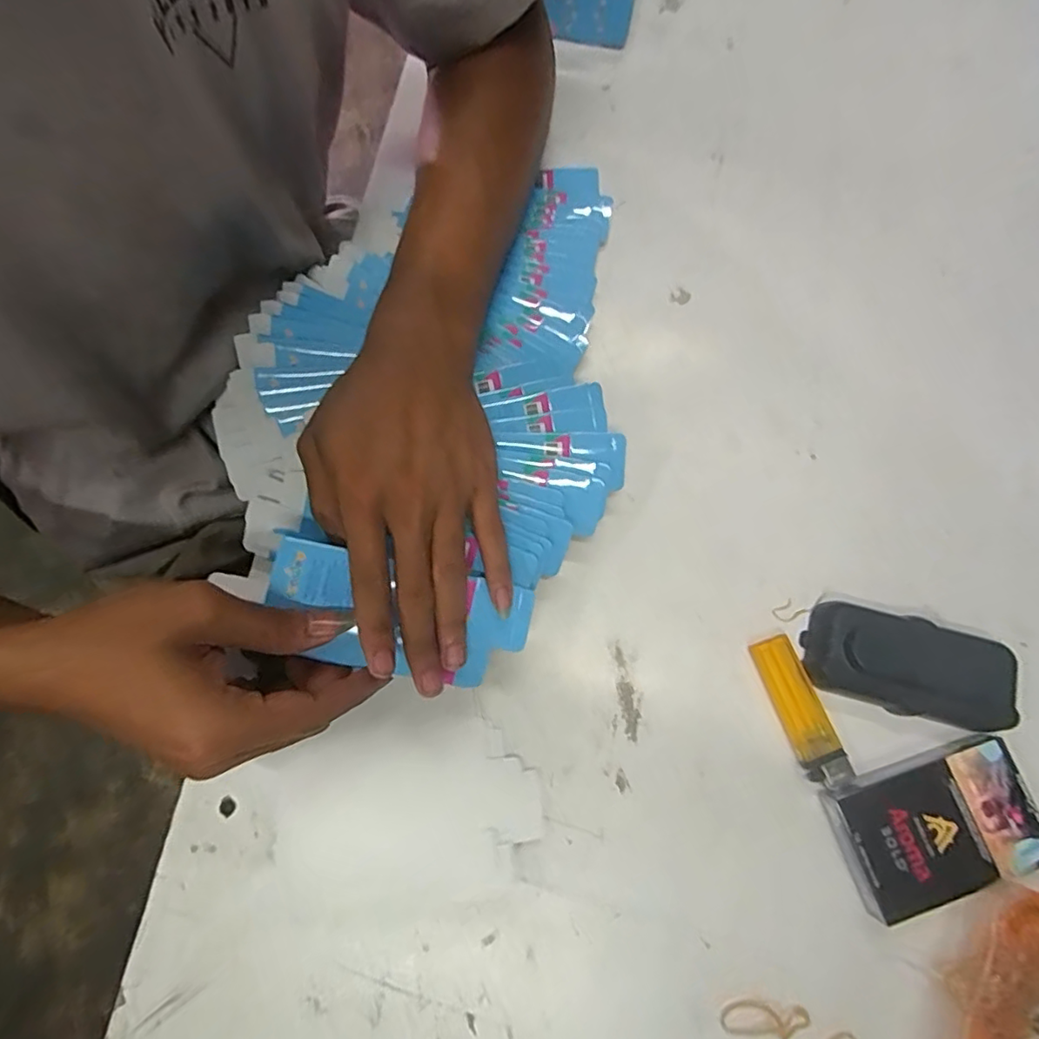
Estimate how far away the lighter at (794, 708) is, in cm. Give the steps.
Edges: (763, 639), (833, 783)
Actual size ≈ 8.9 cm
Size in the image = √((833 - 763)² + (783 - 639)²) = 160 px
Focal length ≈ 570 px
Distance = focal length × actual size / size in the image = 570 × 8.9 / 160 = 31.7 cm
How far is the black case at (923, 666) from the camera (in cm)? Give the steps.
Edges: (799, 639), (1017, 694)
Actual size ≈ 12.3 cm
Size in the image = √((1017 - 799)² + (694 - 639)²) = 225 px
Distance = focal length × actual size / size in the image = 570 × 12.3 / 225 = 31.2 cm
